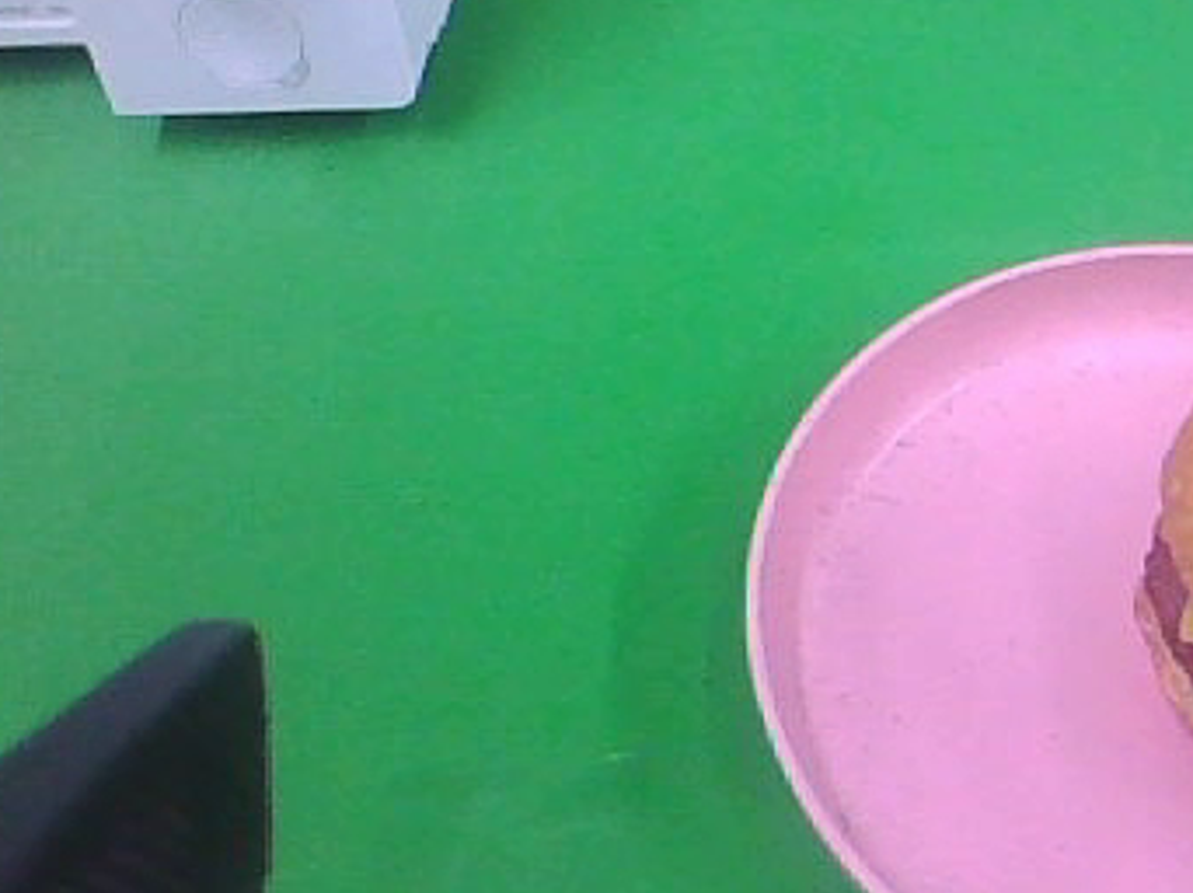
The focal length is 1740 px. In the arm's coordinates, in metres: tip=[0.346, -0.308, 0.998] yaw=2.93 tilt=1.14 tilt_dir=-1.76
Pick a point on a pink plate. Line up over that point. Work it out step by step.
Pink plate: pixel (978, 643)
Where the gripper would land: below the image
Offset right in the image ≈ 0.039 m
Offset up in the image ≈ 0.159 m
Image right, in the arm's axes = (cos(yaw), sin(yaw)) = (cos(2.93), sin(2.93)) = (-0.978, 0.210)
Image up, in the arm's axes = (-sin(yaw), cos(yaw)) = (-0.210, -0.978)
Move = offset right × image right + offset up × image up = 0.039 × (-0.978, 0.210) + 0.159 × (-0.210, -0.978) = (-0.072, -0.147) m
New position = tip + move = (0.346, -0.308) + (-0.072, -0.147) = (0.274, -0.455) m
Distance to move = √((-0.072)² + (-0.147)²) = 0.164 m
Lined up before moving (within 0.02 m)? 0.164 ≥ 0.02, so no
